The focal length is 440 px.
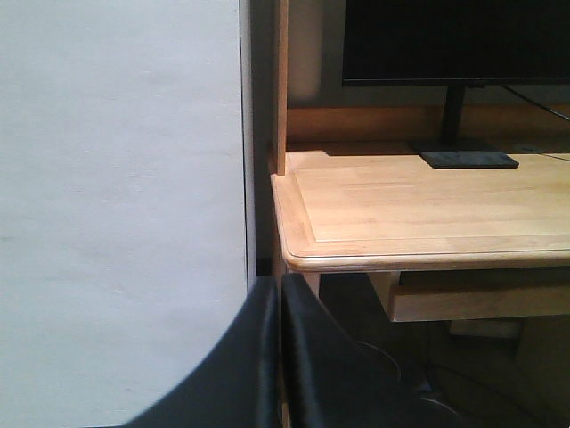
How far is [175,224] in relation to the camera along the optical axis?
0.846 metres

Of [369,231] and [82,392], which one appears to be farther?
[82,392]

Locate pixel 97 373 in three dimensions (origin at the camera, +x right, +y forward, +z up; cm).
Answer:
(-38.2, 95.6, -38.2)

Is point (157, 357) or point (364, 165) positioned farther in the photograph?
point (157, 357)

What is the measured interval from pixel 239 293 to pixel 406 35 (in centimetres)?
59.8

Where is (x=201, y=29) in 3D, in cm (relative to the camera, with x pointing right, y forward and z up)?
(-12.0, 71.7, 26.7)

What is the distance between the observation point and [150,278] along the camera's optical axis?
884mm

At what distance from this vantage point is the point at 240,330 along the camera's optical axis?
88 millimetres

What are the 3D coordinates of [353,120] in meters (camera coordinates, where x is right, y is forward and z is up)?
(0.180, 1.027, 0.172)

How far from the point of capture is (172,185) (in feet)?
2.680

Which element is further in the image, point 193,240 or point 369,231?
point 193,240

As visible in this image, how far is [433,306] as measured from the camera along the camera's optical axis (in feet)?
2.004

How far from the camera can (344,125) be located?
3.379ft

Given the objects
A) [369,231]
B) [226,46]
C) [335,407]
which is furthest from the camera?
[226,46]

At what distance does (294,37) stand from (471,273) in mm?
644

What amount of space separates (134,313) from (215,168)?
0.356 meters

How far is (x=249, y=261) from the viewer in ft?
2.927

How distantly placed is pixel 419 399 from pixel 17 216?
898mm

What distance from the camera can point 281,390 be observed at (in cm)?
12.4

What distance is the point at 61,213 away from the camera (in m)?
0.819

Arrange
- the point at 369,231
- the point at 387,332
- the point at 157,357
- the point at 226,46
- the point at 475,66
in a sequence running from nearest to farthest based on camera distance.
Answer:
the point at 369,231 → the point at 226,46 → the point at 475,66 → the point at 157,357 → the point at 387,332

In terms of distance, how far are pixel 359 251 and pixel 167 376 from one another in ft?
2.038

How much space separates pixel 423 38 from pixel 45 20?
64.6 centimetres
